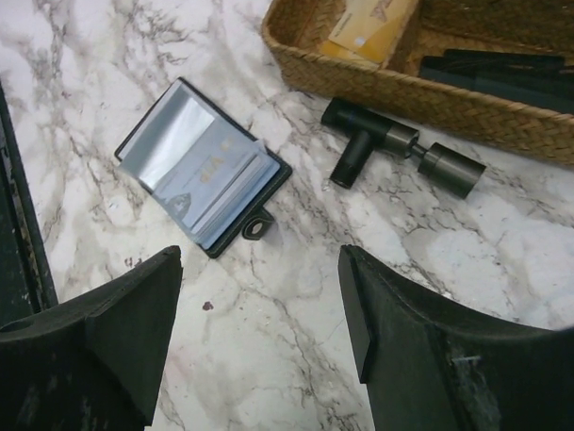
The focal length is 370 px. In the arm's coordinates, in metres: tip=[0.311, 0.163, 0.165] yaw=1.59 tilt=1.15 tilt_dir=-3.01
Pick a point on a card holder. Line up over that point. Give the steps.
Card holder: pixel (253, 221)
Going straight down, the gripper lands at: (316, 282)
Error right in the picture ≈ -0.049 m
Error up in the picture ≈ 0.050 m
Picture right, in the arm's axes = (cos(yaw), sin(yaw)) = (cos(1.59), sin(1.59)) = (-0.019, 1.000)
Picture up, in the arm's axes = (-sin(yaw), cos(yaw)) = (-1.000, -0.019)
Move = error right × picture right + error up × picture up = -0.049 × (-0.019, 1.000) + 0.050 × (-1.000, -0.019) = (-0.049, -0.050) m
Target = tip + move = (0.311, 0.163) + (-0.049, -0.050) = (0.262, 0.113) m
Length of the move = √((-0.049)² + (-0.050)²) = 0.070 m
Lined up to begin with (within 0.02 m)? 0.070 ≥ 0.02, so no
